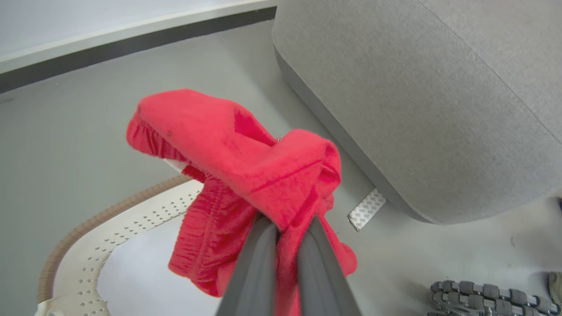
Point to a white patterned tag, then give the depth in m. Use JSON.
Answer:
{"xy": [366, 210], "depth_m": 0.473}

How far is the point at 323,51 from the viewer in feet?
1.25

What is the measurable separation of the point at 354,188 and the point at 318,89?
237 millimetres

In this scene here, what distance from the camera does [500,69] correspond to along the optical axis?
0.26 m

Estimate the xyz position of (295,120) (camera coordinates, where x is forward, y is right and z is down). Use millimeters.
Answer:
(532, 42, -77)

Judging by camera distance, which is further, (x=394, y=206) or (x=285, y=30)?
(x=394, y=206)

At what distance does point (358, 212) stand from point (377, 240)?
69mm

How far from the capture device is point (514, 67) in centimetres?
25.5

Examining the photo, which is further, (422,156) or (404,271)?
(404,271)

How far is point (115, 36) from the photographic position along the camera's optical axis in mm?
434

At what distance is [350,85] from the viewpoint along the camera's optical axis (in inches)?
14.62

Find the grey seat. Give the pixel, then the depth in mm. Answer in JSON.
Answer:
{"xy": [417, 110], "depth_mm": 307}

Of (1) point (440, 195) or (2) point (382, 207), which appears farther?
(2) point (382, 207)

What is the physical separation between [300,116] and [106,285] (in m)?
0.47

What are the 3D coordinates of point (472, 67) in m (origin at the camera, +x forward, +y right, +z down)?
(0.262, 0.248, -0.109)

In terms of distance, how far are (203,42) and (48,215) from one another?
50.5 centimetres

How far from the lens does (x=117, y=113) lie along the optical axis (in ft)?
1.44

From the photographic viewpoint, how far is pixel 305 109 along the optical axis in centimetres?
55.3

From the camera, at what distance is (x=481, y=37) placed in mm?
266
